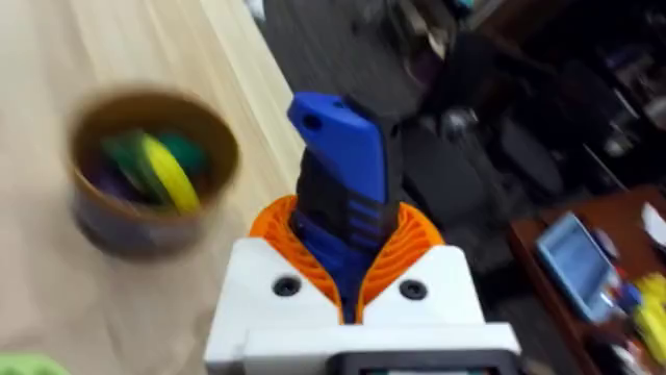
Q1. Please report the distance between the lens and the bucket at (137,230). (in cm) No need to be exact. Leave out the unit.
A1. 32

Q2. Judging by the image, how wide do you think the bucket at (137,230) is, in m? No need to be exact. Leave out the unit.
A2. 0.13

